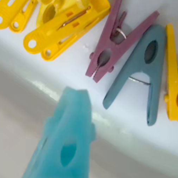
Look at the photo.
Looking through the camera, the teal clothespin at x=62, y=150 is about 8 centimeters away.
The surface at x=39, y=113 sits 18 centimeters from the camera.
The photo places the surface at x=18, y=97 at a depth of 18 centimeters.
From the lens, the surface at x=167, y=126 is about 16 centimeters away.
